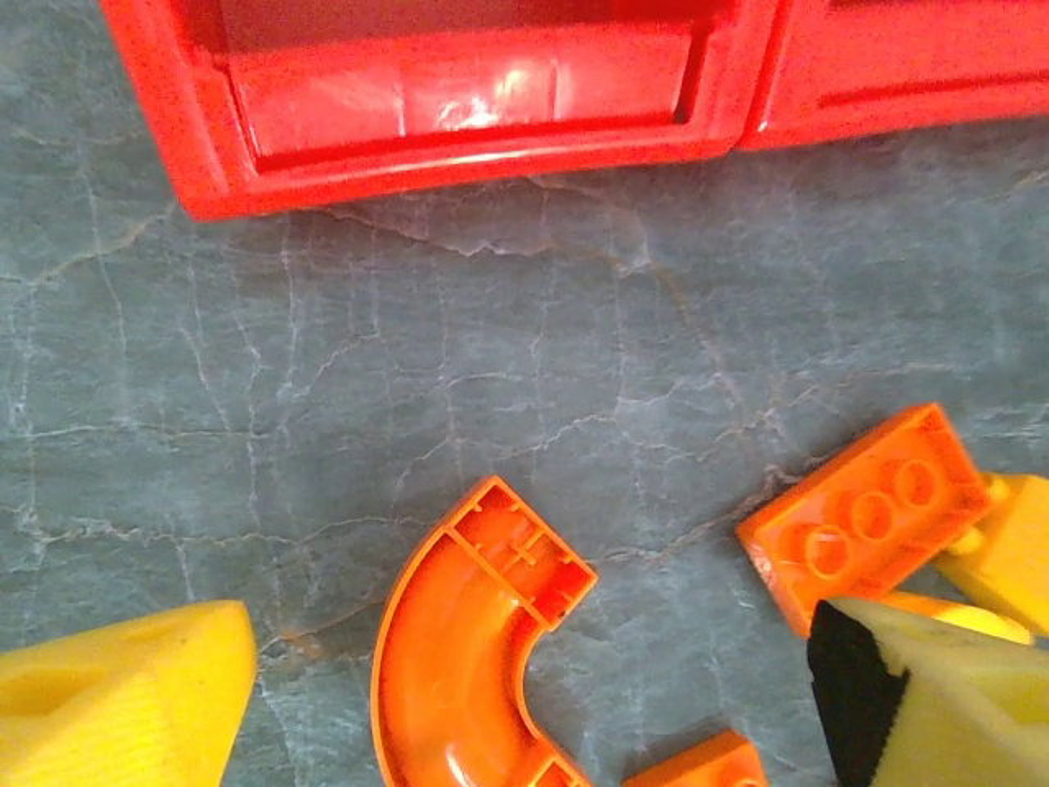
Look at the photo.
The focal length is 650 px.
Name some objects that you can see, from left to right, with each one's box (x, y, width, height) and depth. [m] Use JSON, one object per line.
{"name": "red plastic bin", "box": [100, 0, 675, 218], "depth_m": 0.113}
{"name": "orange curved toy track", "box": [370, 477, 227, 310], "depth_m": 0.136}
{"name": "orange toy brick", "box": [738, 403, 254, 233], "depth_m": 0.166}
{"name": "red plastic bin", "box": [741, 0, 308, 149], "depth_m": 0.141}
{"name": "yellow toy brick", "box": [936, 474, 113, 161], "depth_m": 0.161}

